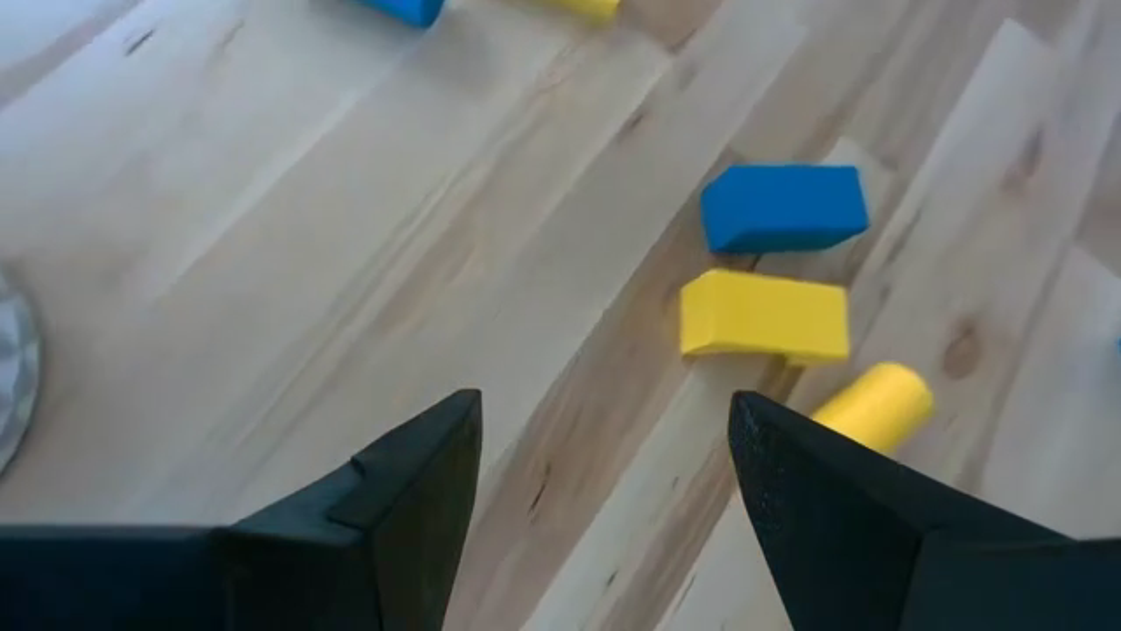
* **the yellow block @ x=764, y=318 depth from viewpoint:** 21.9 centimeters
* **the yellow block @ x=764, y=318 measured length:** 6.7 centimeters
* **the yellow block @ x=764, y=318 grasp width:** 3.0 centimeters
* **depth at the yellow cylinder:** 22.5 centimeters
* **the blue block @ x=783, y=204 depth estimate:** 23.0 centimeters
